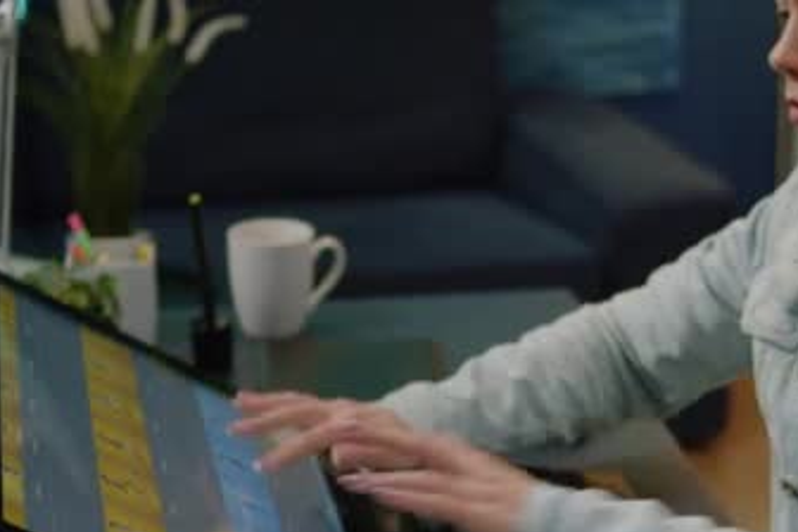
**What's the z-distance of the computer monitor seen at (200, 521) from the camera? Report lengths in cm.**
That's 199.6 cm.

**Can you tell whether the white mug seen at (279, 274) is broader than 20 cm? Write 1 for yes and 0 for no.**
0

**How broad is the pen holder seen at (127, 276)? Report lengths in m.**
Approximately 0.065 m.

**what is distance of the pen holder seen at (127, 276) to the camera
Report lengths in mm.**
Around 2650 mm.

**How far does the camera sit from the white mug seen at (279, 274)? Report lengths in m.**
I'd say 2.694 m.

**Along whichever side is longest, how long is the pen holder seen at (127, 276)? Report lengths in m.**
Approximately 0.096 m.

